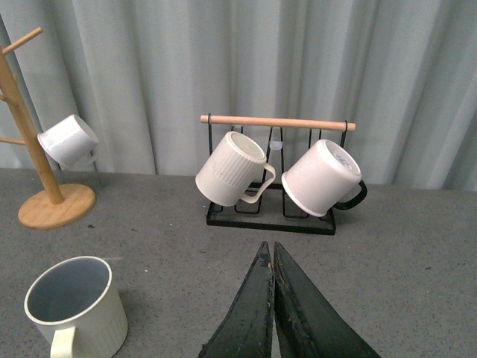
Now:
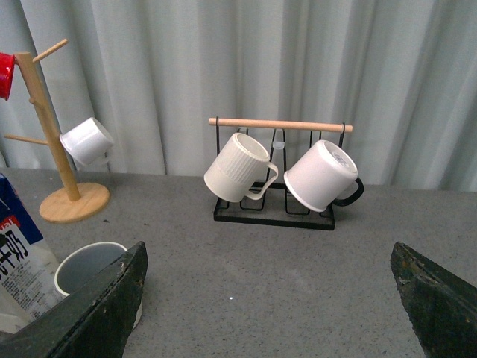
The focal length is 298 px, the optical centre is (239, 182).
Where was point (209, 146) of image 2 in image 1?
[202, 144]
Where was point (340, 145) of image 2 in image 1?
[342, 145]
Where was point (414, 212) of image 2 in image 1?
[417, 215]
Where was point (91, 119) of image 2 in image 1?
[72, 117]
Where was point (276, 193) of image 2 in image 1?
[273, 194]
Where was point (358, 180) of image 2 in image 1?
[361, 182]
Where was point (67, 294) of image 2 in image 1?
[38, 322]
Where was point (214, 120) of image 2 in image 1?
[206, 118]
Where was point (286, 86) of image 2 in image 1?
[283, 81]
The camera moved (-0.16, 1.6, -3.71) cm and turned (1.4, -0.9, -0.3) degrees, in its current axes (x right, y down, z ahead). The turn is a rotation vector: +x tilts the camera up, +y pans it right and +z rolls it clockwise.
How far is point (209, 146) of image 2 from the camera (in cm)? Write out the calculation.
Same point in image 1: (202, 144)
Lens distortion: small
Without the rotation = (202, 144) rotated by (-1.4, 0.9, 0.3) degrees = (207, 151)
Disparity in y = 151 − 146 = 5 px, too small to triangulate
Estimated depth ≈ 66.2 cm
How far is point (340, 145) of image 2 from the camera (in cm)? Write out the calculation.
Same point in image 1: (342, 145)
Lens distortion: small
Without the rotation = (342, 145) rotated by (-1.4, 0.9, 0.3) degrees = (347, 153)
Disparity in y = 153 − 145 = 8 px, too small to triangulate
Estimated depth ≈ 52.4 cm
